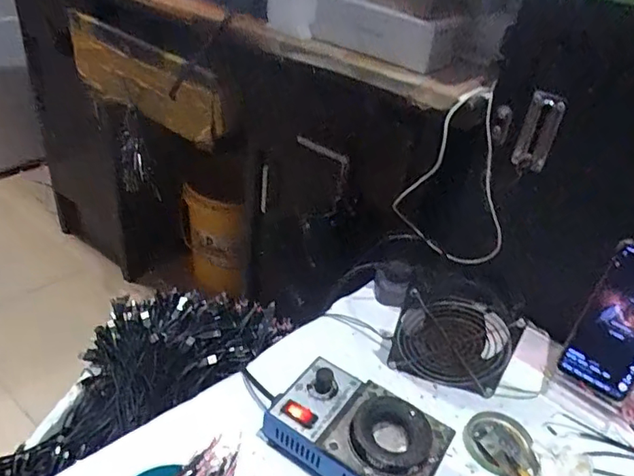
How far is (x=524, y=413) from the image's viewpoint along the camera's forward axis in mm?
556

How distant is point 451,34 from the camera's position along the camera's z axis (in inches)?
24.04

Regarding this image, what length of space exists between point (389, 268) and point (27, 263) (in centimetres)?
121.9

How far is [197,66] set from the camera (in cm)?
80.1

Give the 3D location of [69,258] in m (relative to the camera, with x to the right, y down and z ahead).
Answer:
(-0.682, 0.055, 1.435)

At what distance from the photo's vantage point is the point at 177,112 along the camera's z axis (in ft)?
2.790

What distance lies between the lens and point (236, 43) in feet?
2.519

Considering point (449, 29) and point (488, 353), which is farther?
point (449, 29)

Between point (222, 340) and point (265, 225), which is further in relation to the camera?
point (265, 225)

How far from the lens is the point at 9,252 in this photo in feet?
4.858

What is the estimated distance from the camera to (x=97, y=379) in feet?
2.761

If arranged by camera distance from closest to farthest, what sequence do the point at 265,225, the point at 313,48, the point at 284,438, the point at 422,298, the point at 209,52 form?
the point at 284,438 < the point at 422,298 < the point at 313,48 < the point at 209,52 < the point at 265,225

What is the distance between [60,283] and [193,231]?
445 mm

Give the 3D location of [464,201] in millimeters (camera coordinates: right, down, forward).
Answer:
(179, -44, 632)

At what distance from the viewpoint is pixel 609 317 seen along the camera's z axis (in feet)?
1.827

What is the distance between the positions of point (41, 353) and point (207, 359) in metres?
0.862

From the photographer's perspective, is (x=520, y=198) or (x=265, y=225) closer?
(x=520, y=198)

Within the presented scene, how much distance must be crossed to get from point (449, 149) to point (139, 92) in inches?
22.41

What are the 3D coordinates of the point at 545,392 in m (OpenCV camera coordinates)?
(0.254, 0.171, 0.579)

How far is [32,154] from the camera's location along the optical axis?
1485 mm

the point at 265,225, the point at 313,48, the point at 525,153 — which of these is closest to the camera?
the point at 525,153

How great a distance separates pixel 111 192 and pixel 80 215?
0.178 metres

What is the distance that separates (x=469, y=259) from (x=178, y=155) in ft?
2.152
